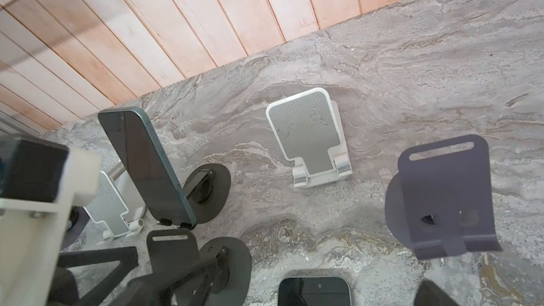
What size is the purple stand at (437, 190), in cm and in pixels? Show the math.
Physical size ≈ 8.5 cm
Endpoints: (431, 143), (446, 256)
Size in the image = √((446 - 431)² + (256 - 143)²) = 114 px
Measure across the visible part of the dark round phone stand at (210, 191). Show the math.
Physical size ≈ 7.0 cm
Endpoints: (200, 166), (219, 212)
Size in the image = √((219 - 200)² + (212 - 166)²) = 50 px
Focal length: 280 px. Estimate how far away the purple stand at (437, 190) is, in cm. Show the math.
Depth = focal length · physical size / size in the image = 280 · 8.5 / 114 = 20.9 cm
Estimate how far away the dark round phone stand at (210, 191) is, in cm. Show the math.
Depth = focal length · physical size / size in the image = 280 · 7.0 / 50 = 39.2 cm
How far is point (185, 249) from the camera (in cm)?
24.6
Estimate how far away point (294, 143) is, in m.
0.296
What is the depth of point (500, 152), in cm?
26.5
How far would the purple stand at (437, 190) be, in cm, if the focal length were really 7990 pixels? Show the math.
Depth = focal length · physical size / size in the image = 7990 · 8.5 / 114 = 595.7 cm
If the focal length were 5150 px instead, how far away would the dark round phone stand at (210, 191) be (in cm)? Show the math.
Depth = focal length · physical size / size in the image = 5150 · 7.0 / 50 = 721.0 cm
